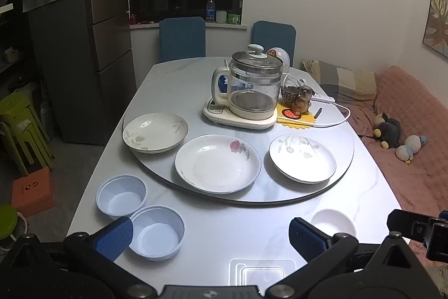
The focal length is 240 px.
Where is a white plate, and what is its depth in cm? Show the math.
Position in the image: (216, 163)
Edge pixels: (175, 159), (260, 168)
Span in pixels = √((260 - 175)² + (168 - 159)²) = 85 px
Actual span ≈ 20.2 cm
Depth = focal length · actual span / span in pixels = 240 · 20.2 / 85 = 57.0 cm
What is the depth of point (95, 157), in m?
1.81
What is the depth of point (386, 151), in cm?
132.2
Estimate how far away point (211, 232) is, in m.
0.49
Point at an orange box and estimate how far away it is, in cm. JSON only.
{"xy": [32, 191], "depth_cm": 134.0}
